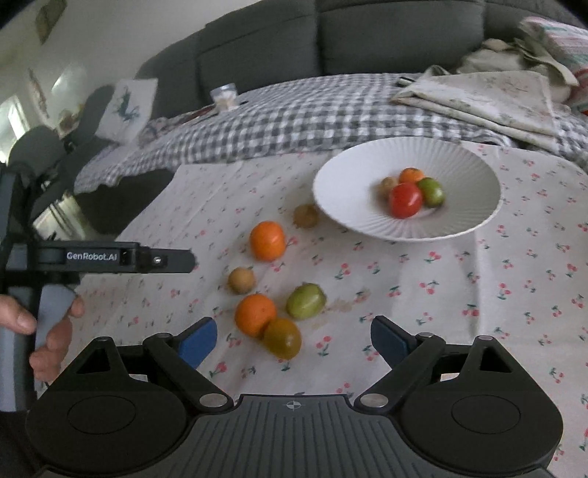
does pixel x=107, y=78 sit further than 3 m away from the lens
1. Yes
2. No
2
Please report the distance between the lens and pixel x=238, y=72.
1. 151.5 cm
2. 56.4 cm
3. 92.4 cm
3
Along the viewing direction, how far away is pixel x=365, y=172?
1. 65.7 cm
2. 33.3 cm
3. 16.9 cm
2
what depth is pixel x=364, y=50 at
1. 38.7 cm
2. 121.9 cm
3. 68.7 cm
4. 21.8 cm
3
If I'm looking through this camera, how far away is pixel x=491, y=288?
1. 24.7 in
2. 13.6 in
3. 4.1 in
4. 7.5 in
4
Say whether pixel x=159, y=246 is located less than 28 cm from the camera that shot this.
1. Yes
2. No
2
